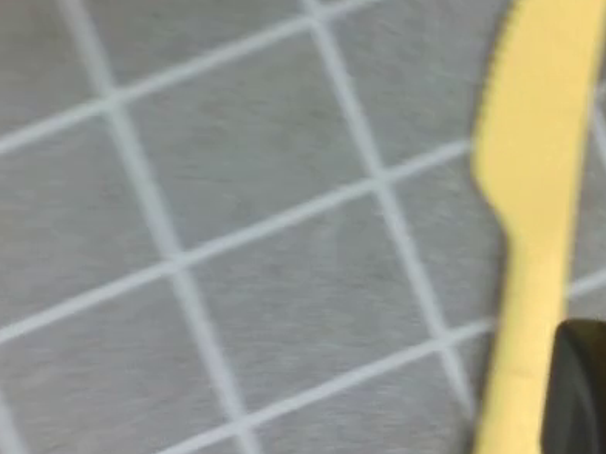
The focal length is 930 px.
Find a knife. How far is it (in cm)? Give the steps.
Position in the image: (531, 128)
Opposite edges: (474, 176), (578, 191)
Span in the image = √((578 - 474)² + (191 - 176)²) = 105 px
True span ≈ 2.4 cm
Depth = focal length × true span / span in the image = 930 × 2.4 / 105 = 21.3 cm
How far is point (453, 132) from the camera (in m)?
0.217
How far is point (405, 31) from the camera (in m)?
0.217
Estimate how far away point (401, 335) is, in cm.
21.8
